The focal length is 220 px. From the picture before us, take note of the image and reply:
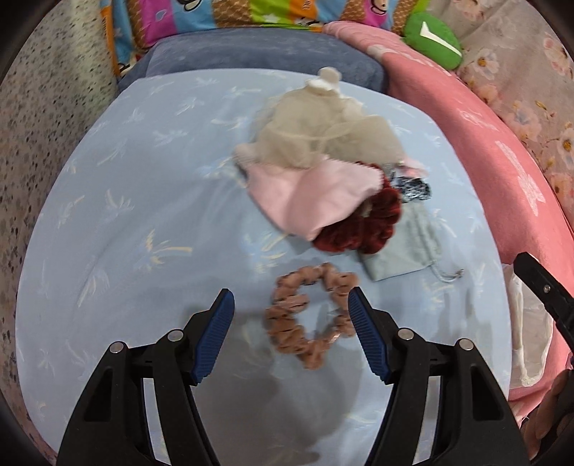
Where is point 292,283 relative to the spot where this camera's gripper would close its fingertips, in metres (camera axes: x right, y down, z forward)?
(0.001, -0.001, 0.021)

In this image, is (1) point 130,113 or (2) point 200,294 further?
(1) point 130,113

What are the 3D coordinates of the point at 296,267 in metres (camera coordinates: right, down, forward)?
(0.004, 0.026, 0.173)

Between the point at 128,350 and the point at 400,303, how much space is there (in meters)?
0.195

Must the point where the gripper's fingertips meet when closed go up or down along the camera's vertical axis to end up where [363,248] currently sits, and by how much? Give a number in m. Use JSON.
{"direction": "up", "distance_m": 0.023}

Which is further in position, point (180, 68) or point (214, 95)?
point (180, 68)

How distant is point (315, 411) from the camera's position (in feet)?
0.406

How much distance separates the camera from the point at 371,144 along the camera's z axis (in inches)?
7.02

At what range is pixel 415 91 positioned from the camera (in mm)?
450

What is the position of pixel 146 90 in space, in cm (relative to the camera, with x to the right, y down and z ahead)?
(-27.0, -26.7, 27.5)

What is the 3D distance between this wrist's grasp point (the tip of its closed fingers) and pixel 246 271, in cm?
5.0

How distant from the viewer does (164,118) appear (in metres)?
0.236

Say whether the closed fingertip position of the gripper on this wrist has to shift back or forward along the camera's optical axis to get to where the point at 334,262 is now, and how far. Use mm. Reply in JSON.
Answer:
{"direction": "forward", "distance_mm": 49}

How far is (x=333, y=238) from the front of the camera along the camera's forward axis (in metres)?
0.170

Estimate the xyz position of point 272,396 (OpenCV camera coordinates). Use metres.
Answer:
(-0.014, 0.116, 0.126)

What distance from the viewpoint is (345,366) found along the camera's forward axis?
0.469ft

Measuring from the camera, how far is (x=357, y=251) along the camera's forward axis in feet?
0.612

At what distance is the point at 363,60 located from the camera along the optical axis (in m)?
0.510

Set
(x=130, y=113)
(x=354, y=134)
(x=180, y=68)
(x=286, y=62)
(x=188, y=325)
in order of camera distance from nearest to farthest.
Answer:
1. (x=188, y=325)
2. (x=354, y=134)
3. (x=130, y=113)
4. (x=180, y=68)
5. (x=286, y=62)

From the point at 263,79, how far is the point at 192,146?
19.7cm

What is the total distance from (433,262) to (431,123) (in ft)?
1.126

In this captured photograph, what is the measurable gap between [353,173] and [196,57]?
0.489 meters

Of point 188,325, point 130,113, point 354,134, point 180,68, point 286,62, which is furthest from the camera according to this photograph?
point 286,62

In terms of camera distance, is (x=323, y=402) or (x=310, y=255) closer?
(x=323, y=402)

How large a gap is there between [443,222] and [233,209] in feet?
0.791

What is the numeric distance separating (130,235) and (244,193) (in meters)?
0.115

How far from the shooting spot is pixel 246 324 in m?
0.149
